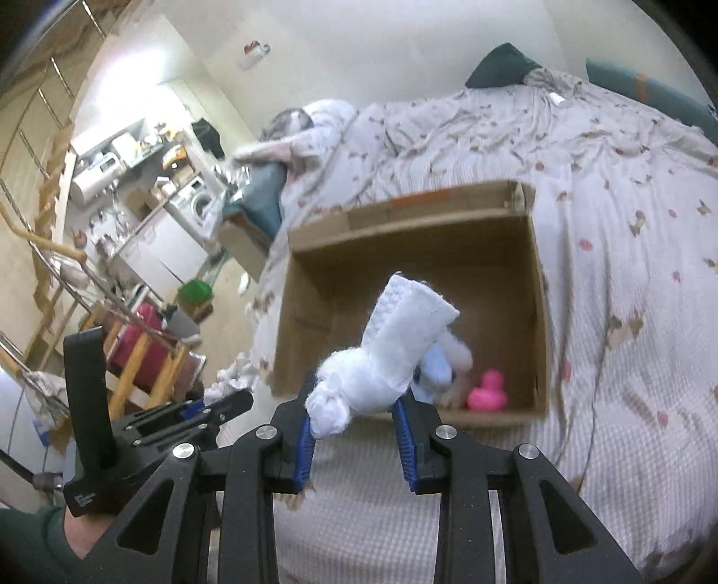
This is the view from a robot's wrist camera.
Can you see whether point (350, 320) or point (347, 529) is farther from the camera?
point (350, 320)

how far away is point (502, 326) from the camera in this shot
In cm, please. Leave out the unit.
29.0

Who's farther from the camera here, point (567, 205) or point (522, 365)?
point (567, 205)

between point (543, 381) and point (167, 214) which is further from camera
point (167, 214)

Estimate the distance that separates point (502, 326) and point (543, 381). In cm, please. Leave out the unit.
11.5

